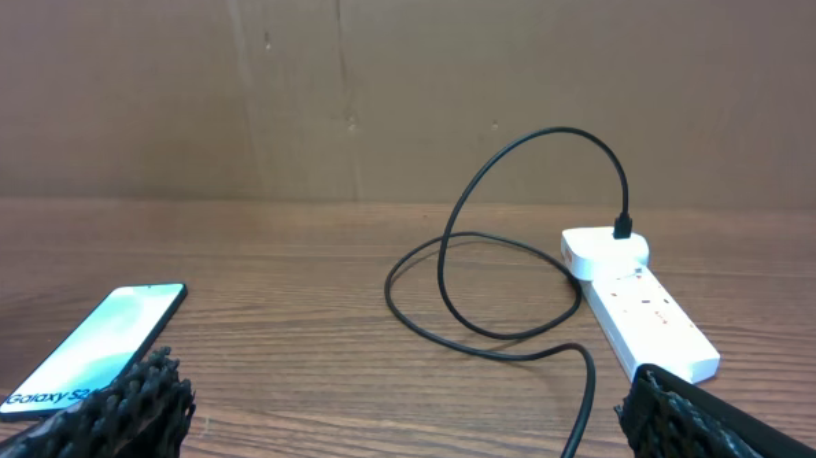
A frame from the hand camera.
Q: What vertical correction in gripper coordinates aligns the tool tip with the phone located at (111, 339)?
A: Down 17.8 cm
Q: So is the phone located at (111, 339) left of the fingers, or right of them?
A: Left
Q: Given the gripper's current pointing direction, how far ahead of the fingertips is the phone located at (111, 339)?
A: ~22.9 cm
